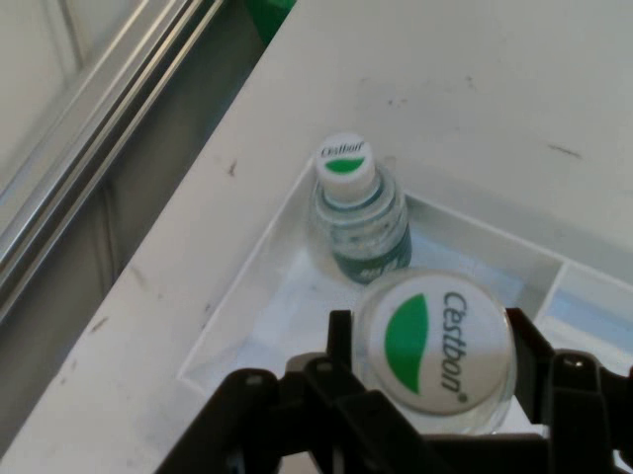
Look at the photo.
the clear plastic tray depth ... 49.9 cm.
